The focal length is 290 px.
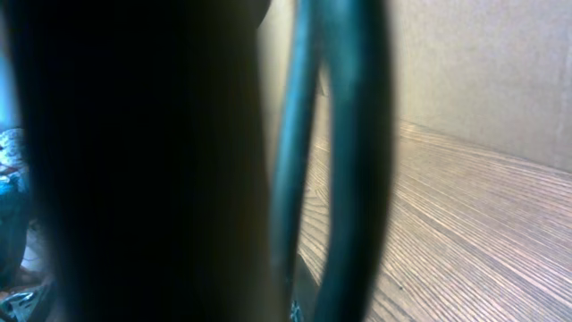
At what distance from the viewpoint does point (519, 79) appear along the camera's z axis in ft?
1.165

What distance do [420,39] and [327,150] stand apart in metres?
0.263

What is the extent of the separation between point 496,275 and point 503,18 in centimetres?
29.3

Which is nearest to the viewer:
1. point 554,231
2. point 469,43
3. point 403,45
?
point 554,231

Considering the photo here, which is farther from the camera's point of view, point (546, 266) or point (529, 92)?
point (529, 92)

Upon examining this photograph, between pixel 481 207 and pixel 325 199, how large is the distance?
0.699ft

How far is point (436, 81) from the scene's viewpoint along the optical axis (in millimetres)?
483

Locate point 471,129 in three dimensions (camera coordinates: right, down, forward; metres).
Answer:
(0.296, -0.048, 0.454)

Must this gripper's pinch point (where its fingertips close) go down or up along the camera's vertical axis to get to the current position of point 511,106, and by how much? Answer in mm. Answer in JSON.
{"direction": "up", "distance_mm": 104}

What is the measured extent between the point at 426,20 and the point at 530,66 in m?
0.168

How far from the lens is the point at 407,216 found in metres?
0.380

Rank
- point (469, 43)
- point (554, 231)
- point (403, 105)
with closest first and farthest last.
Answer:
point (554, 231)
point (469, 43)
point (403, 105)

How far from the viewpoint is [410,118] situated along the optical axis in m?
0.587

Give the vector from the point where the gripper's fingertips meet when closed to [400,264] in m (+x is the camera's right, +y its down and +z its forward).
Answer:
(0.132, 0.083, 0.230)

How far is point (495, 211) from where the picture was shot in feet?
1.111

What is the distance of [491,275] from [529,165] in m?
0.189

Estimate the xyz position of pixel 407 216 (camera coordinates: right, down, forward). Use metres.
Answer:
(0.163, 0.075, 0.380)

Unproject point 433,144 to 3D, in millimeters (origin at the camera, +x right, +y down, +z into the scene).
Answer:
(257, -26, 495)

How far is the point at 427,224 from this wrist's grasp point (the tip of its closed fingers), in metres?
0.320

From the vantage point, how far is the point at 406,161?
0.484 m

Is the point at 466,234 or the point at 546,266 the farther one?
the point at 466,234

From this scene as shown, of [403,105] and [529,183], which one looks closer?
[529,183]

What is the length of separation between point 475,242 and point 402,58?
35.6cm

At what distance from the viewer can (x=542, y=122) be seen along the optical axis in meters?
0.352

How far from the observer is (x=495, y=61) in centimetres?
37.5

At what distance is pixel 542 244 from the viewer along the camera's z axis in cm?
28.7
